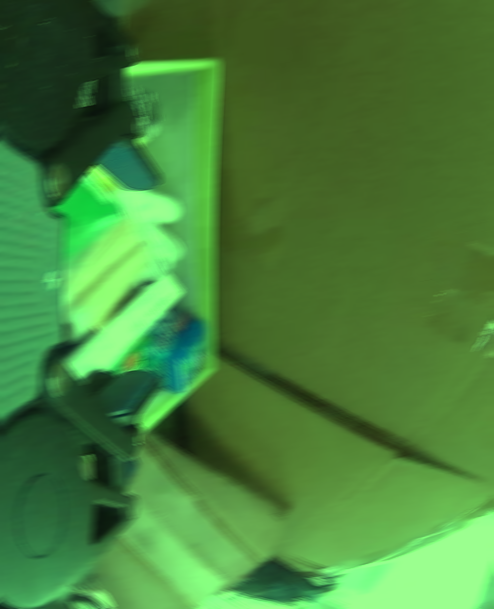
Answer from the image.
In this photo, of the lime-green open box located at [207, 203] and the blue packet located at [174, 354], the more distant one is the blue packet.
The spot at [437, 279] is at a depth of 0.172 meters.
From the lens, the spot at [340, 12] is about 0.114 meters away.
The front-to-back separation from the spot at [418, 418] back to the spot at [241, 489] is 0.204 meters.
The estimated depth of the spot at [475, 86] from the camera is 0.102 meters.
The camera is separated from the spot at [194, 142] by 0.193 meters.
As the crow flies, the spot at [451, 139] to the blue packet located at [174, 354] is 0.243 meters.
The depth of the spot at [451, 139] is 0.125 meters.
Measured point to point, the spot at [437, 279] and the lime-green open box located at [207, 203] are 0.156 meters apart.
